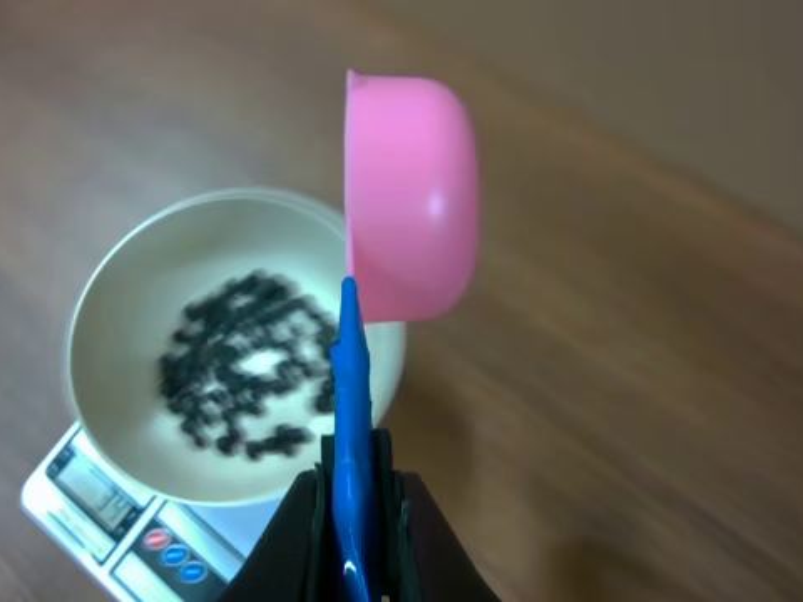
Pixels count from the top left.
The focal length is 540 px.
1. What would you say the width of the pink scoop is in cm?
3.3 cm
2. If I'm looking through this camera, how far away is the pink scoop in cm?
13.2 cm
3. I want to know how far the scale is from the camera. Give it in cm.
31.1 cm
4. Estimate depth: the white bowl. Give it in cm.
32.2 cm
